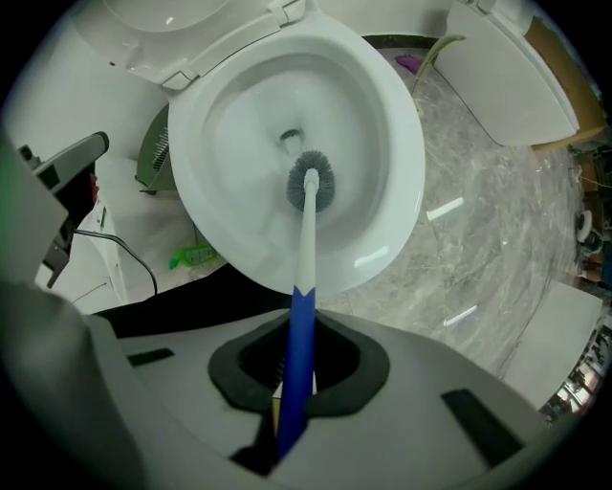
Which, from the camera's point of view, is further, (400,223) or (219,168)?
(219,168)

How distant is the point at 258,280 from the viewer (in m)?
0.155

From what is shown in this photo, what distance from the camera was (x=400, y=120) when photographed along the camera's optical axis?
107mm

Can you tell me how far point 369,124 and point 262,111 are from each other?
295mm

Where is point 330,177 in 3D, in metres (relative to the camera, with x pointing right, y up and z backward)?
(0.039, 0.103, -0.219)

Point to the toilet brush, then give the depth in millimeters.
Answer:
(308, 206), 151 millimeters

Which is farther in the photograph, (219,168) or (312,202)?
(219,168)

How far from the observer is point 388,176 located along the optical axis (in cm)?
12.1

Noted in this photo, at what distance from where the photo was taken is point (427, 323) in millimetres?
476

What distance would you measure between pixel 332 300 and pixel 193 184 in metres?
0.566

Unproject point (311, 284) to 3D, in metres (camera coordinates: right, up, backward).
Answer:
(0.004, -0.032, -0.103)

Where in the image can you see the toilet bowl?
[409,164]

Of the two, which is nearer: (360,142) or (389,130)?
(389,130)

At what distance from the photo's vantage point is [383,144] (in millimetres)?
129

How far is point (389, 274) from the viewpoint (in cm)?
49.6

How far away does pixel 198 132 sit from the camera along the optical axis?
19.0 cm

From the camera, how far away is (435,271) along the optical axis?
45.6 cm

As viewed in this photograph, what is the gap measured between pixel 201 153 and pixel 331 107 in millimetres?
271
